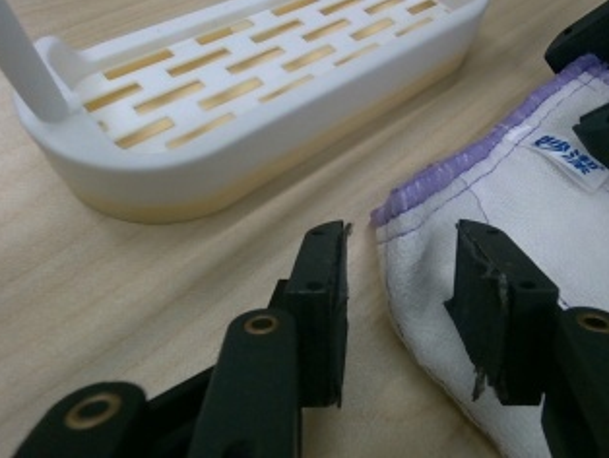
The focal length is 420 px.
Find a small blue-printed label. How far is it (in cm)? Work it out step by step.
Location: (567, 152)
Edges: (541, 134), (602, 182)
Apparent span = sqrt((602 - 541)**2 + (182 - 134)**2) = 78 px
True span ~ 2.5 cm
Depth = focal length * true span / apparent span = 420 * 2.5 / 78 = 13.5 cm
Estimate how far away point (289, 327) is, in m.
0.068
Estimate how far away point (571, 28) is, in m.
0.163
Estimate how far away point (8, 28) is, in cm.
8.1
